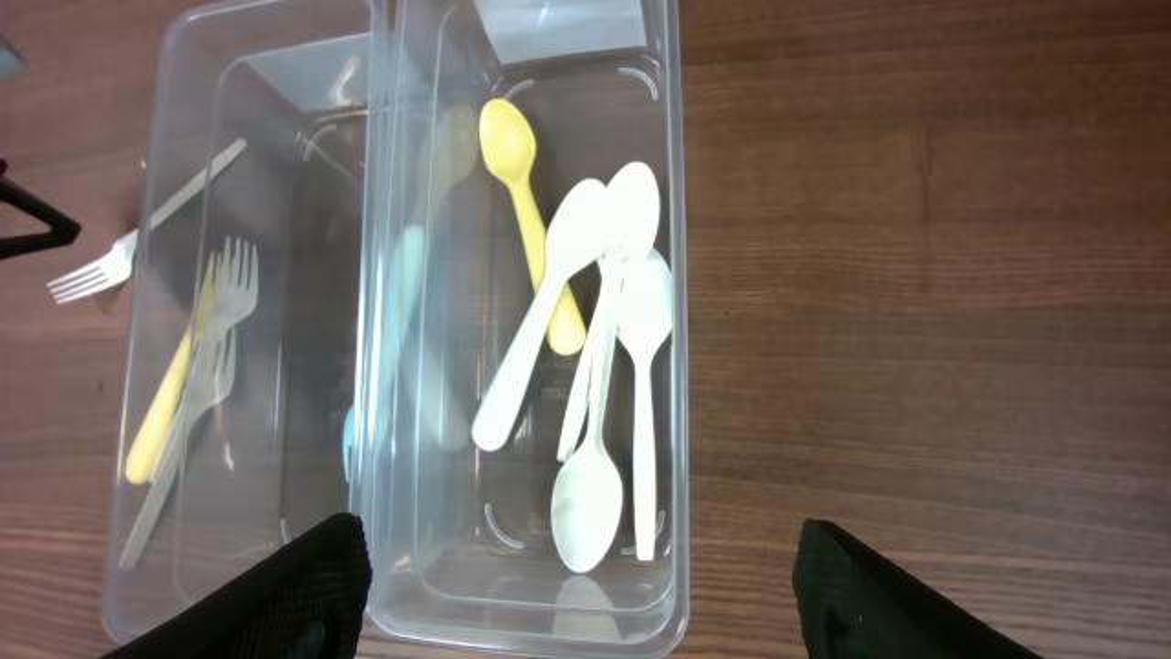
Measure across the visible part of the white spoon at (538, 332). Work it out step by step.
Actual size ≈ 15.8 cm
Edge pixels: (493, 449), (598, 182)
Apparent size = √((598 - 493)² + (449 - 182)²) = 287 px
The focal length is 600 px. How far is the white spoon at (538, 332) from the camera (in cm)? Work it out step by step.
Depth = focal length × actual size / apparent size = 600 × 15.8 / 287 = 33.0 cm
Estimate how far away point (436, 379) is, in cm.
35.1
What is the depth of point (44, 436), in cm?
41.2
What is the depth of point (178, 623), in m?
0.061
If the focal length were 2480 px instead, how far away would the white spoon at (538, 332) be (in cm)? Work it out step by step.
Depth = focal length × actual size / apparent size = 2480 × 15.8 / 287 = 136.5 cm
